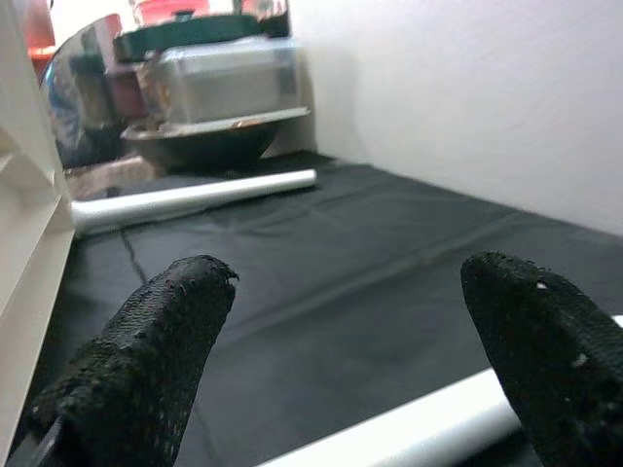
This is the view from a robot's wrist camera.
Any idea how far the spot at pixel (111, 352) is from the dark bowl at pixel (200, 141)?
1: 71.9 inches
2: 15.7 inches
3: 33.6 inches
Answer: 3
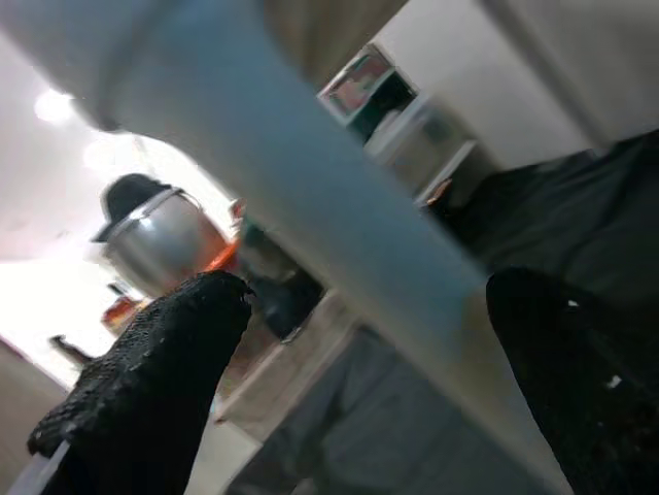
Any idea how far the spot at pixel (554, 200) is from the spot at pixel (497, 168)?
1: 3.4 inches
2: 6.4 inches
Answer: 2
